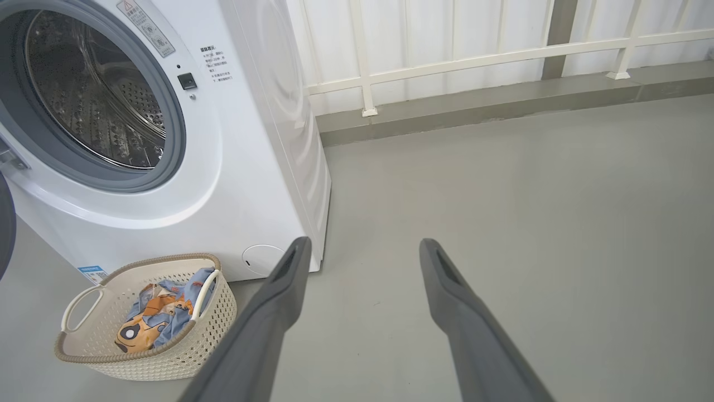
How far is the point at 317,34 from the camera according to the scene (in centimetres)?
110.8

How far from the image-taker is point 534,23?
103.2 centimetres

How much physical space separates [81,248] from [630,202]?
1262 millimetres

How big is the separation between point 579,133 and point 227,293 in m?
1.16

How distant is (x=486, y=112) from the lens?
109.7 centimetres

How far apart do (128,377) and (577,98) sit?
1.52m

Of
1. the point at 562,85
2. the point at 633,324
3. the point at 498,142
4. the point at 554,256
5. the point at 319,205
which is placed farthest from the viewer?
the point at 562,85

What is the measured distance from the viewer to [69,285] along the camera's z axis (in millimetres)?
779

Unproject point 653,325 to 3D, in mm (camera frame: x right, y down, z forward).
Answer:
(479, 202, 408)

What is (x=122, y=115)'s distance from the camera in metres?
0.76

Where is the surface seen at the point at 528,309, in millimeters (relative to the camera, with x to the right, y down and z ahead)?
(309, 196, 479)

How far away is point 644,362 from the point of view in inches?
14.68

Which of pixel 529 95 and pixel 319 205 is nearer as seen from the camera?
pixel 319 205

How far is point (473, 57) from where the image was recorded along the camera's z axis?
109.1 cm

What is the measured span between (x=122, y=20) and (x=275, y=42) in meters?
0.24

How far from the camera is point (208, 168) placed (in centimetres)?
48.4

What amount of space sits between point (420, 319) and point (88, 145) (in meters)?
0.75

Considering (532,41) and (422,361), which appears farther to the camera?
(532,41)

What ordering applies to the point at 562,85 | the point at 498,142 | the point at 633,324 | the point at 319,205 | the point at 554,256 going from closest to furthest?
the point at 633,324 < the point at 554,256 < the point at 319,205 < the point at 498,142 < the point at 562,85

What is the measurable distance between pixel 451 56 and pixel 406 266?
958 millimetres

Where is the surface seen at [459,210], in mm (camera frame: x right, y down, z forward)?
(276, 29, 727)

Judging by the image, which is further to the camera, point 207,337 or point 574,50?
point 574,50

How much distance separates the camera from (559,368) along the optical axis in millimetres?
396
